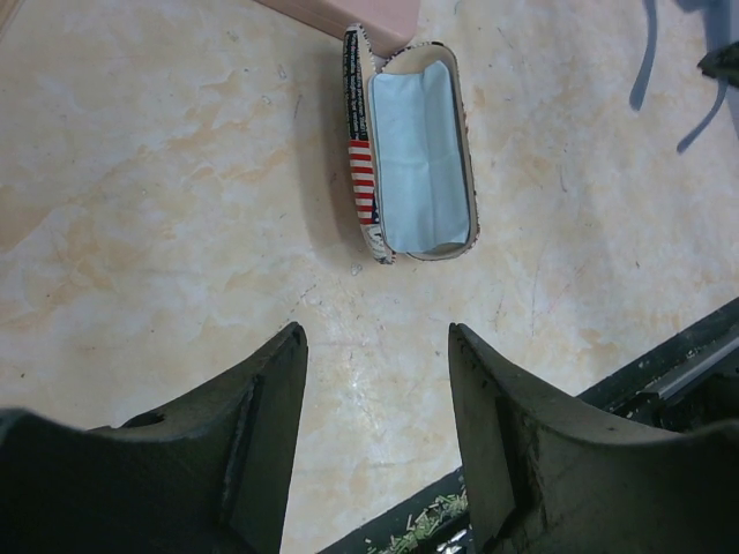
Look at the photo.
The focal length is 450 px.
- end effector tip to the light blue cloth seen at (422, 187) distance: 20.4 centimetres
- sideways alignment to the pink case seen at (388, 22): right by 0.6 centimetres
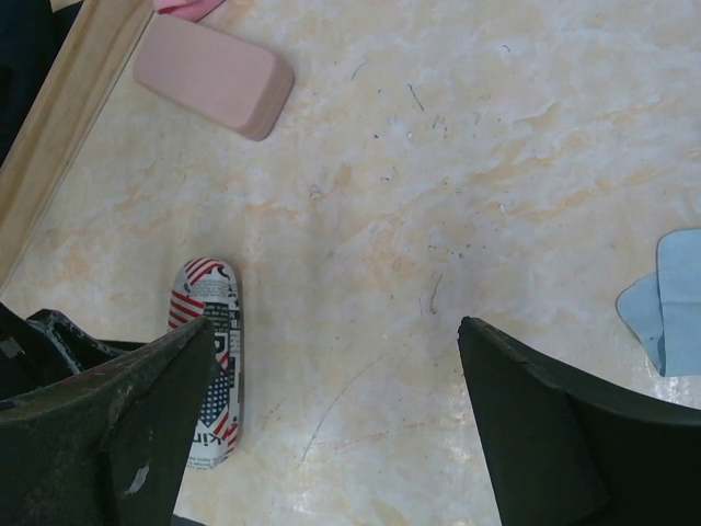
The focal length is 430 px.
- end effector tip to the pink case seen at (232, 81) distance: 27.2 centimetres
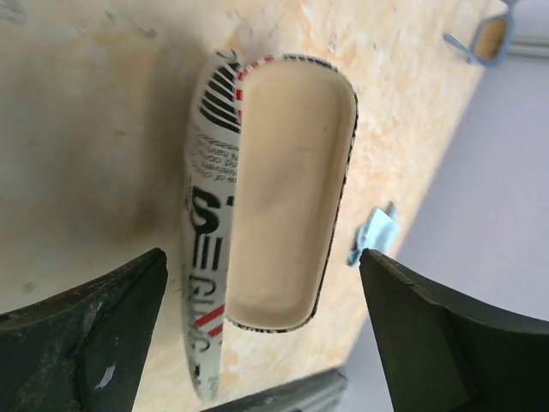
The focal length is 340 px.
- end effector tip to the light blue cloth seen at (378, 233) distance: 30.6 centimetres
